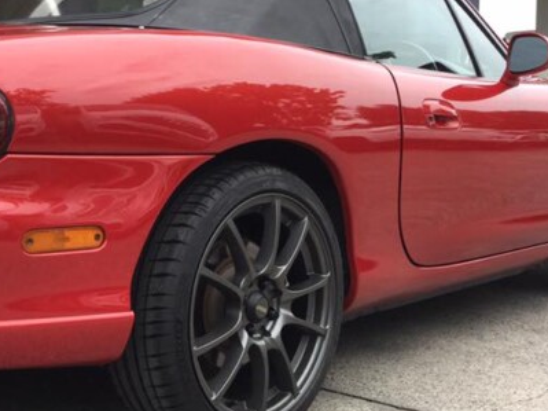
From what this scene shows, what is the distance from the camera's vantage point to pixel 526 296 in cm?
420

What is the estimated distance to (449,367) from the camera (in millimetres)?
3041

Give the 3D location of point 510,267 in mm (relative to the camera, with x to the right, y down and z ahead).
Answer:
(877, 230, 3379)

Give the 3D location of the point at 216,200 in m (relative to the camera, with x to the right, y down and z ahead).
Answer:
(-0.14, -0.01, 2.12)

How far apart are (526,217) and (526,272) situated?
1.51 m

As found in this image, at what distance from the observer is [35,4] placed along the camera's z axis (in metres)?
2.78

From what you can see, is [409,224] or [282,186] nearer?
[282,186]

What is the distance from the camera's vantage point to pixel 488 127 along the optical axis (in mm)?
3067

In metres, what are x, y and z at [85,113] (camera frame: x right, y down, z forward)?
(-0.40, -0.20, 1.90)

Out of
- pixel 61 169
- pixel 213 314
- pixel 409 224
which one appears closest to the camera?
pixel 61 169

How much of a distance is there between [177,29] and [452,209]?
1126 millimetres

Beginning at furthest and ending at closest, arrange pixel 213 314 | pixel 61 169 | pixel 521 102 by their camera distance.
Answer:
pixel 521 102 → pixel 213 314 → pixel 61 169

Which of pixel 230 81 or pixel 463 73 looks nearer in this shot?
pixel 230 81

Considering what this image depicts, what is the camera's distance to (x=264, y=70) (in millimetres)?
2294

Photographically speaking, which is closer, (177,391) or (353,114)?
(177,391)

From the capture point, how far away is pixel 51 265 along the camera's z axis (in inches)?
73.8

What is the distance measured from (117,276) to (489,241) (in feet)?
5.31

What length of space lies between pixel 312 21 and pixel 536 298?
2.09 meters

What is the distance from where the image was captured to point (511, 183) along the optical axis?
10.6 feet

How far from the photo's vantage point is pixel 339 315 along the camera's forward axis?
254 cm

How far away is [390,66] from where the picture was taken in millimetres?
2781

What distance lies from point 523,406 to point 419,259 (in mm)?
531

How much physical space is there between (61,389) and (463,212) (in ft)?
4.63
